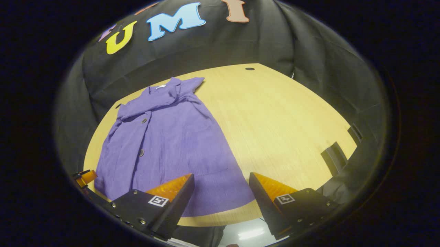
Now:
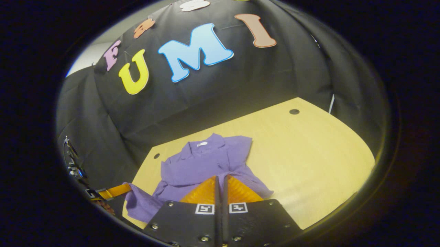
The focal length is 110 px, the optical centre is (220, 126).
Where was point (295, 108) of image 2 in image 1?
[251, 67]
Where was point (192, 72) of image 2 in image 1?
[167, 33]
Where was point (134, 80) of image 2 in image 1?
[117, 42]
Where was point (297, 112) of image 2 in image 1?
[253, 69]
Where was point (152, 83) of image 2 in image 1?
[131, 43]
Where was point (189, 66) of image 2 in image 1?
[167, 29]
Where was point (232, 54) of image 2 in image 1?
[204, 22]
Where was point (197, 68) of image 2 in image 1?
[172, 30]
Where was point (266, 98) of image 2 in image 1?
[225, 58]
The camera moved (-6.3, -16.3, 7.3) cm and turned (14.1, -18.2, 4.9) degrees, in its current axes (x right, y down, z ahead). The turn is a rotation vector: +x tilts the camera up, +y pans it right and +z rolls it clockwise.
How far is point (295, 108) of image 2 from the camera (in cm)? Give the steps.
In image 1: (251, 67)
Lens distortion: too large to triangulate
Estimated depth ≈ 45.8 cm
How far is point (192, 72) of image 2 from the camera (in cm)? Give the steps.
In image 1: (167, 33)
Lens distortion: too large to triangulate
Estimated depth ≈ 48.4 cm
